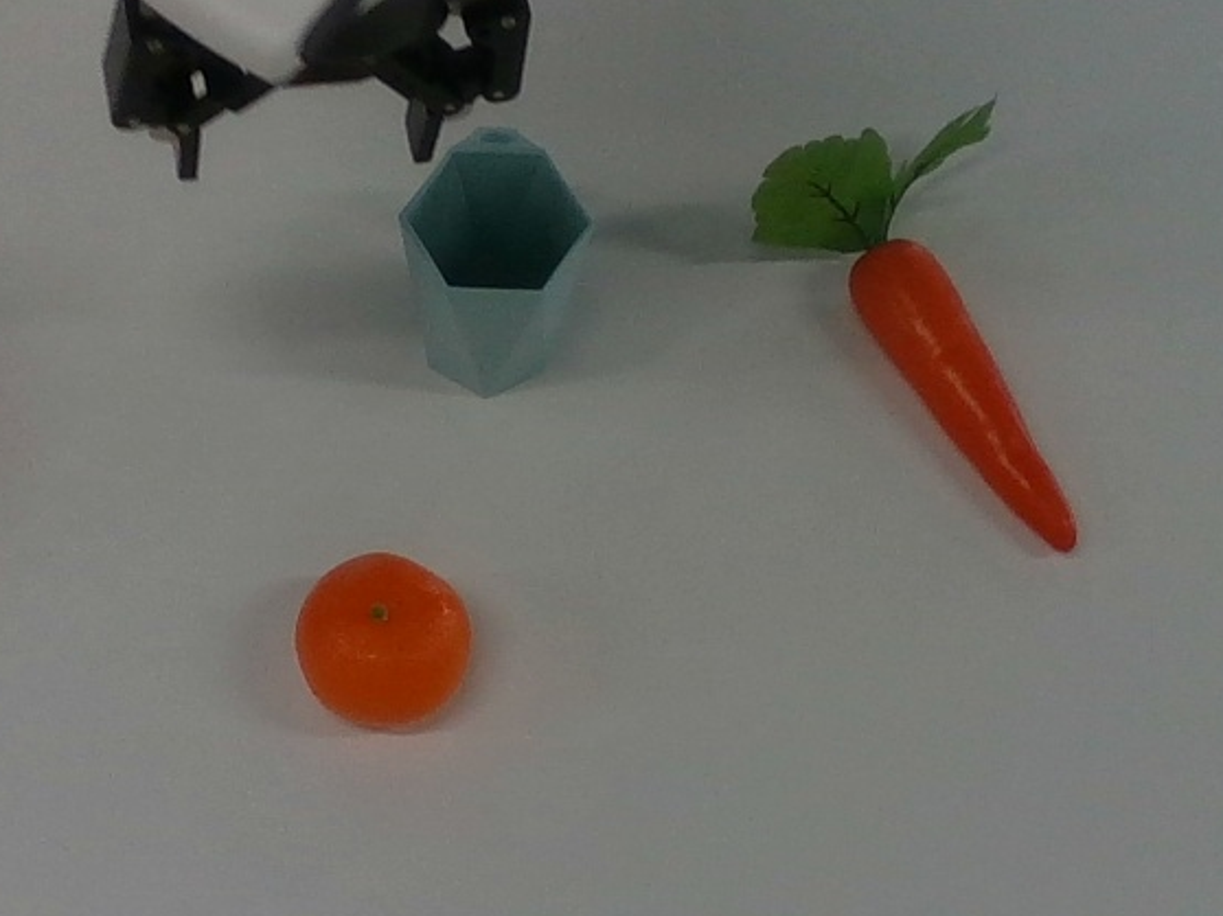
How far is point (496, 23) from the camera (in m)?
0.690
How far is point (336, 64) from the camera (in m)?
0.699
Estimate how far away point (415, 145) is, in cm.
76.2
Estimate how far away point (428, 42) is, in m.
0.729
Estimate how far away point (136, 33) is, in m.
0.658
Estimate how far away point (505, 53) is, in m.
0.708
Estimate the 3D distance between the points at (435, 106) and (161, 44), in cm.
11.4
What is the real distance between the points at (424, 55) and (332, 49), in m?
0.077
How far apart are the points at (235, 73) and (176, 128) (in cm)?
4.0
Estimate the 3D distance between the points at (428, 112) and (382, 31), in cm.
10.2
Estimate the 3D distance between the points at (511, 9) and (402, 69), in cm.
4.5
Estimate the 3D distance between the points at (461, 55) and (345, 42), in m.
0.103
